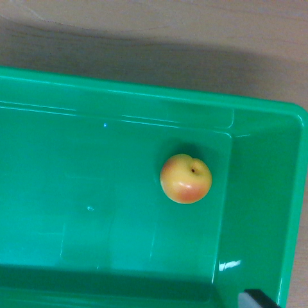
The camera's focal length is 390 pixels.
gripper aperture needed for the yellow-orange peach seen at x=185, y=178?
a. 1.7cm
b. 3.2cm
c. 6.0cm
c
camera to the light wooden tabletop seen at x=117, y=25 distance pls
a. 82.5cm
b. 139.0cm
c. 48.9cm
d. 29.0cm
c
Which is the far one, the yellow-orange peach seen at x=185, y=178 or the green plastic bin seen at x=98, y=83?
a. the yellow-orange peach
b. the green plastic bin
a
